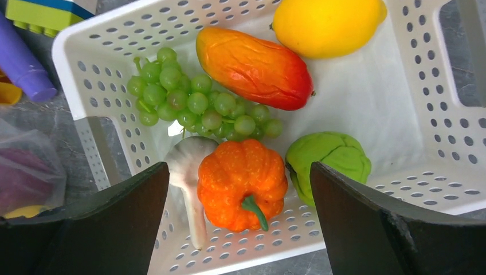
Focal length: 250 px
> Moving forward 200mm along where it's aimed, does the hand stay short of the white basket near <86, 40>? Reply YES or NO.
NO.
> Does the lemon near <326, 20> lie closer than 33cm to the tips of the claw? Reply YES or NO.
YES.
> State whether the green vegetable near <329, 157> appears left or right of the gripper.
right
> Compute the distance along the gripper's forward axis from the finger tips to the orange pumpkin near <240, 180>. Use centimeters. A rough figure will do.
2
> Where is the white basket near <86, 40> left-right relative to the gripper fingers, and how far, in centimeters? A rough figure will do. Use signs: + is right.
-12
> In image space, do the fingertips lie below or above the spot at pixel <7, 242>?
Above.
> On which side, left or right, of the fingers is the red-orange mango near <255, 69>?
right
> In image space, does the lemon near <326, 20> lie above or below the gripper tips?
Above.
